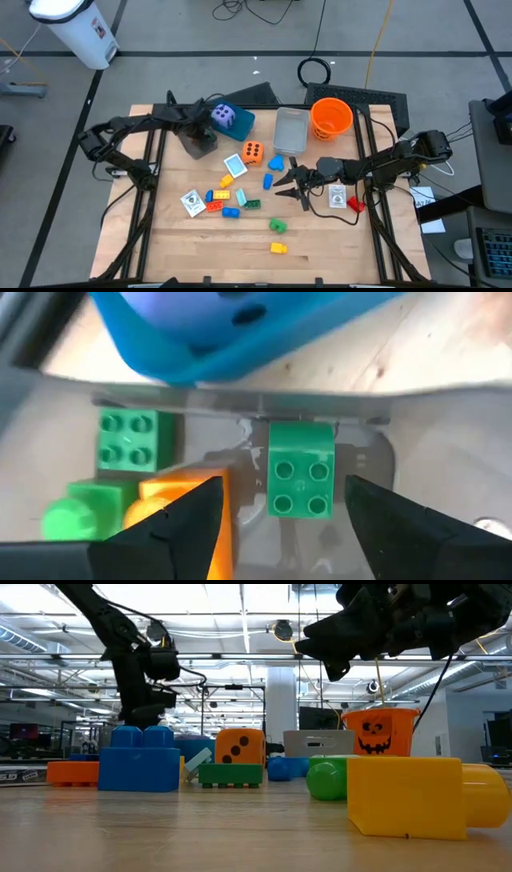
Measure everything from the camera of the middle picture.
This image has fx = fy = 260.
is the green brick seen at column 300, row 480 thinner than 1 centimetre across
Return a boolean. false
depth check: the dark grey tray seen at column 364, row 461 vs the green brick seen at column 300, row 480, which is farther the dark grey tray
I need the length of the green brick seen at column 300, row 480. about 4.7 centimetres
Kindly provide the distance between the green brick seen at column 300, row 480 and the dark grey tray seen at column 364, row 461. about 4.4 centimetres
